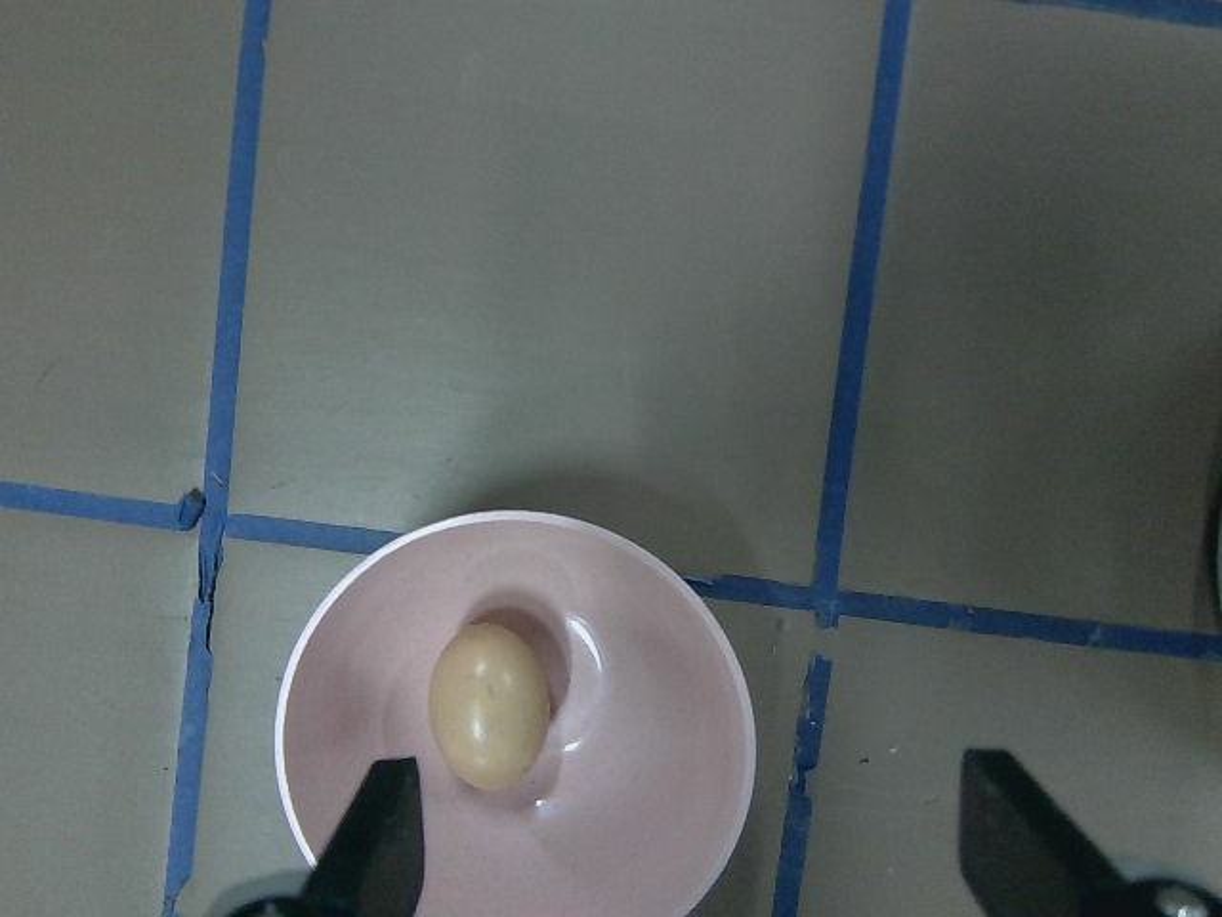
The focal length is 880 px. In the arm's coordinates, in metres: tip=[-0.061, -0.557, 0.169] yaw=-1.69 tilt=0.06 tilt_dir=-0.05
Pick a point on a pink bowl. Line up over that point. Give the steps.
Pink bowl: pixel (659, 633)
Going straight down, the gripper lands at: (655, 611)
Error right in the image ≈ 0.002 m
Error up in the image ≈ -0.010 m
Image right, in the arm's axes = (cos(yaw), sin(yaw)) = (cos(-1.69), sin(-1.69)) = (-0.119, -0.993)
Image up, in the arm's axes = (-sin(yaw), cos(yaw)) = (0.993, -0.119)
Move = error right · image right + error up · image up = 0.002 · (-0.119, -0.993) + (-0.010) · (0.993, -0.119) = (-0.010, -0.001) m
Target = tip + move = (-0.061, -0.557) + (-0.010, -0.001) = (-0.071, -0.558) m
Length of the move = √((-0.010)² + (-0.001)²) = 0.010 m
Lined up before moving (within 0.02 m)? 0.010 < 0.02, so yes
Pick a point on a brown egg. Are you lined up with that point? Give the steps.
Brown egg: pixel (491, 709)
Going straight down, the gripper lands at: (655, 611)
Error right in the image ≈ -0.056 m
Error up in the image ≈ -0.032 m
Image right, in the arm's axes = (cos(yaw), sin(yaw)) = (cos(-1.69), sin(-1.69)) = (-0.119, -0.993)
Image up, in the arm's axes = (-sin(yaw), cos(yaw)) = (0.993, -0.119)
Move = error right · image right + error up · image up = -0.056 · (-0.119, -0.993) + (-0.032) · (0.993, -0.119) = (-0.025, 0.059) m
Target = tip + move = (-0.061, -0.557) + (-0.025, 0.059) = (-0.086, -0.498) m
Length of the move = √((-0.025)² + 0.059²) = 0.064 m
Lined up (within 0.02 m)? 0.064 ≥ 0.02, so no
